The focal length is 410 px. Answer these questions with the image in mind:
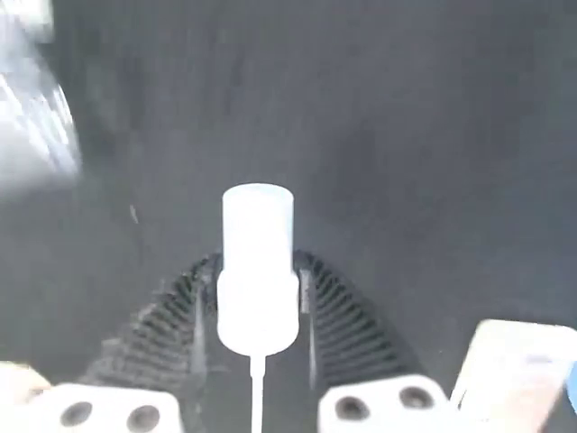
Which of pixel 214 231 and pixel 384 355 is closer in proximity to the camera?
pixel 384 355

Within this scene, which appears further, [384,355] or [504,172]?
[504,172]

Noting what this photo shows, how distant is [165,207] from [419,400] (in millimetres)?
135

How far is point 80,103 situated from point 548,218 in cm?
23.5

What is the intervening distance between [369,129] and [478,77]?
5.7 cm

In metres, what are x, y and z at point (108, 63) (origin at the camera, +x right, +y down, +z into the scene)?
(-0.068, -0.058, 0.161)

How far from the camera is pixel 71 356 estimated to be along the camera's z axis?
0.629ft

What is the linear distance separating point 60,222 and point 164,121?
2.43 inches

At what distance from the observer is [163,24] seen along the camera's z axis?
16.1 centimetres

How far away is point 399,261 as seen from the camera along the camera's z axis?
211 millimetres

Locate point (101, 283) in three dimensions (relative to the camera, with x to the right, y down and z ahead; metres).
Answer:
(-0.082, 0.033, 0.185)

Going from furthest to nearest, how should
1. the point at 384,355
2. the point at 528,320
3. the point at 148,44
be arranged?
the point at 528,320 > the point at 148,44 > the point at 384,355

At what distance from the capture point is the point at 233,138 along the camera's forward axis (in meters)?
0.179

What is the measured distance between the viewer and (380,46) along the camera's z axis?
0.586 feet

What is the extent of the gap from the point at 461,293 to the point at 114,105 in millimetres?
196

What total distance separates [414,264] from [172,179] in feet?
0.422

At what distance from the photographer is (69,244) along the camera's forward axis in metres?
0.178

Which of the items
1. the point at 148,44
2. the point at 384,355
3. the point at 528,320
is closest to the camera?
the point at 384,355

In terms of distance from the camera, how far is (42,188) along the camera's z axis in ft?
0.556

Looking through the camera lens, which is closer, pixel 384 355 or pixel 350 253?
pixel 384 355

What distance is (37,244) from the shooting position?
175mm

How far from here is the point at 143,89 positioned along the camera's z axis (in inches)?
6.54

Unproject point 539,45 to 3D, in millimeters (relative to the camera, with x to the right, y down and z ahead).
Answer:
(122, -79, 193)
